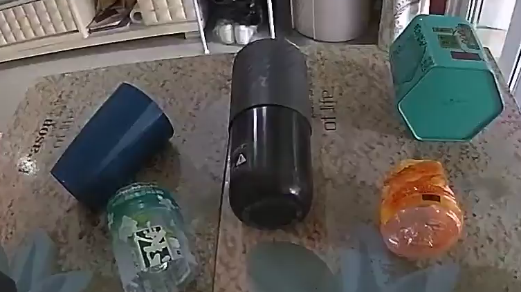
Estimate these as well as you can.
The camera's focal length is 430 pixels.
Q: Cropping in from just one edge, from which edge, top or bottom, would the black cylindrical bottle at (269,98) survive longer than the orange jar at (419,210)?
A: bottom
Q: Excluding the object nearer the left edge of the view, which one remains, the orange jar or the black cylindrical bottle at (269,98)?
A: the orange jar
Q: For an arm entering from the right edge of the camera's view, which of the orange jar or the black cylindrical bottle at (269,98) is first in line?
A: the orange jar
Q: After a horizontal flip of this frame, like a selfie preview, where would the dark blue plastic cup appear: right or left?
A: right
